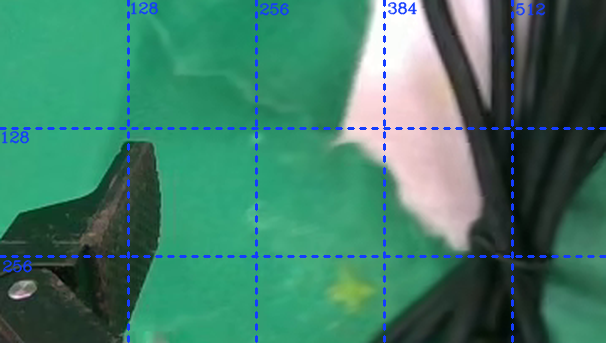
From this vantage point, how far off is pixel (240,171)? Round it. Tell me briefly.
Pixel (240,171) sits 20 cm from the camera.
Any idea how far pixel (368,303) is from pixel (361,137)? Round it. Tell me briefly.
Going straight from pixel (368,303) to pixel (361,137) covers 5 cm.
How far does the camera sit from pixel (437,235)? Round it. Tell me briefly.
Pixel (437,235) is at a depth of 19 cm.
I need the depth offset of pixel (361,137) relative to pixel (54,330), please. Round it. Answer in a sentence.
The depth of pixel (361,137) minus the depth of pixel (54,330) comes out to 9 cm.
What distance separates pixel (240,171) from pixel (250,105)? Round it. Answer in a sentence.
The direct distance between pixel (240,171) and pixel (250,105) works out to 2 cm.
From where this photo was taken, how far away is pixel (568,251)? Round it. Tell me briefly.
The distance from the camera to pixel (568,251) is 18 cm.
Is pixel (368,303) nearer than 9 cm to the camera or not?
Nope.
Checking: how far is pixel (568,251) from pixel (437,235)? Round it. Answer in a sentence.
A string stretched from pixel (568,251) to pixel (437,235) would measure 3 cm.
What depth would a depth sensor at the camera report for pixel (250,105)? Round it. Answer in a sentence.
From the viewpoint of this photo, pixel (250,105) is 20 cm away.
